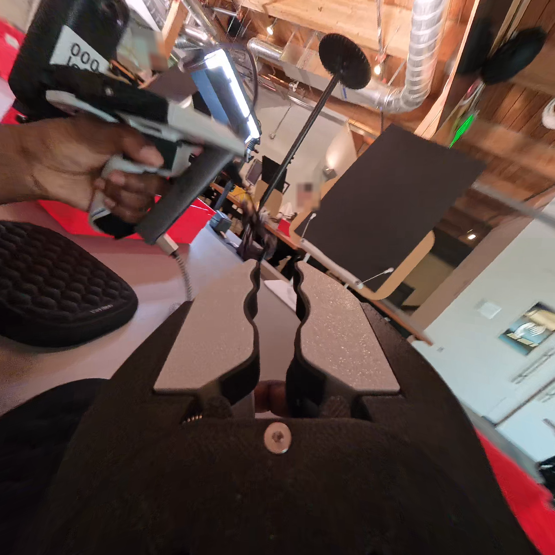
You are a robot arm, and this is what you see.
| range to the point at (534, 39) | 184.7 centimetres. |
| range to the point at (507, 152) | 320.1 centimetres. |
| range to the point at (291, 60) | 345.8 centimetres. |
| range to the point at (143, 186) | 19.4 centimetres. |
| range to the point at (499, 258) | 378.6 centimetres. |
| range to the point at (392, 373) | 6.8 centimetres. |
